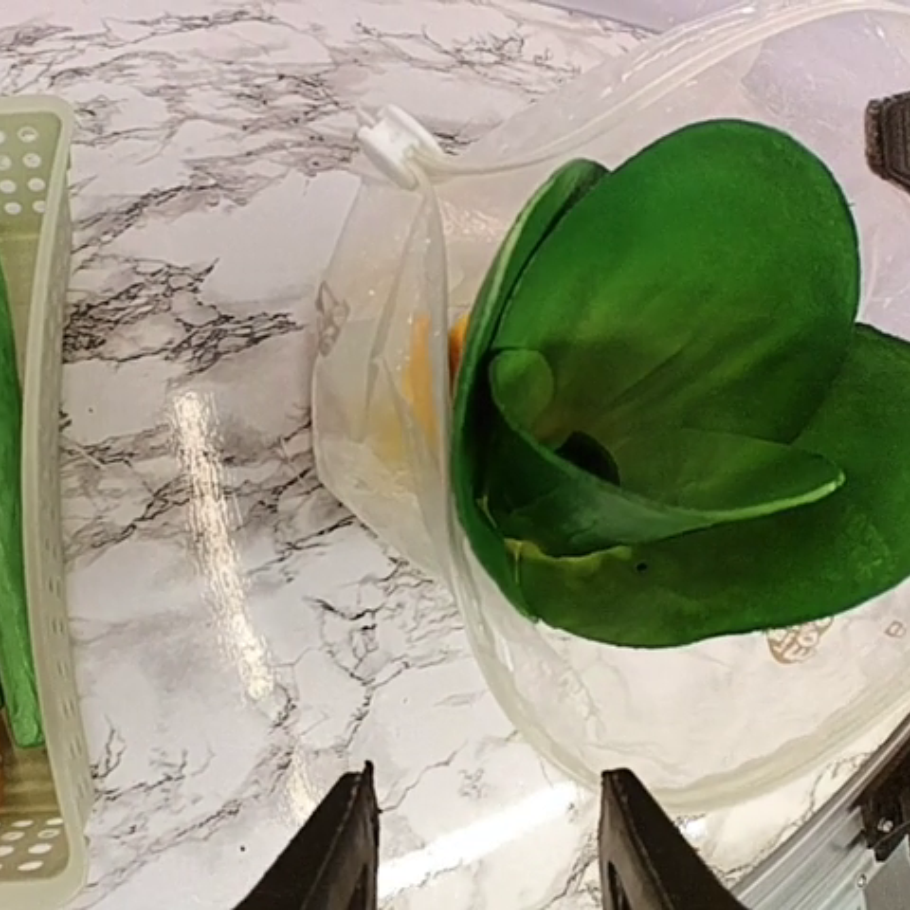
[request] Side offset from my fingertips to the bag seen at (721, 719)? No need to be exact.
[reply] 14 centimeters to the right
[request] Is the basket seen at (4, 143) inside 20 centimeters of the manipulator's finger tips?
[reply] No
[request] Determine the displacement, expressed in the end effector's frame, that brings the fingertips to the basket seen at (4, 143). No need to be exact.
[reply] 20 centimeters to the left, 13 centimeters up, 17 centimeters forward
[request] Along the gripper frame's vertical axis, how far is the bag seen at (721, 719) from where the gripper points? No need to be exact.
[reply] 19 centimeters down
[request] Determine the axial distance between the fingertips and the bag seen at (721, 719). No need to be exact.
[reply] 19 centimeters
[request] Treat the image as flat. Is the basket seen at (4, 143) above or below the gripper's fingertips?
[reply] Above
